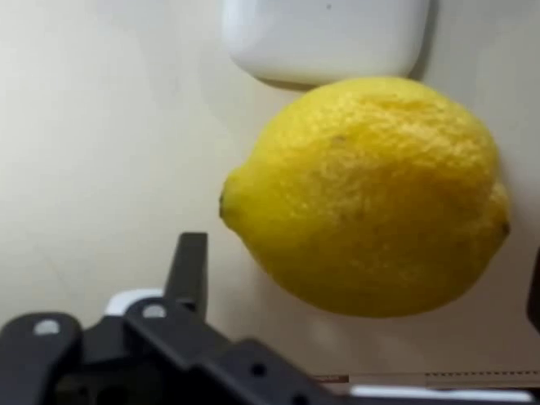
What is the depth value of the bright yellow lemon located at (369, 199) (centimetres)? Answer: 14.4 centimetres
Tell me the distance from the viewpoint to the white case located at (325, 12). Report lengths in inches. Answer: 6.8 inches
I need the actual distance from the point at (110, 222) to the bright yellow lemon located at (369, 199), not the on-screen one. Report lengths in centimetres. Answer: 9.9 centimetres
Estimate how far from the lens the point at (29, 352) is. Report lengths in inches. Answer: 3.9 inches
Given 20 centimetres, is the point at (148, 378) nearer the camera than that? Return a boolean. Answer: true
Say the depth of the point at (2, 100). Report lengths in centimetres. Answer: 19.5 centimetres
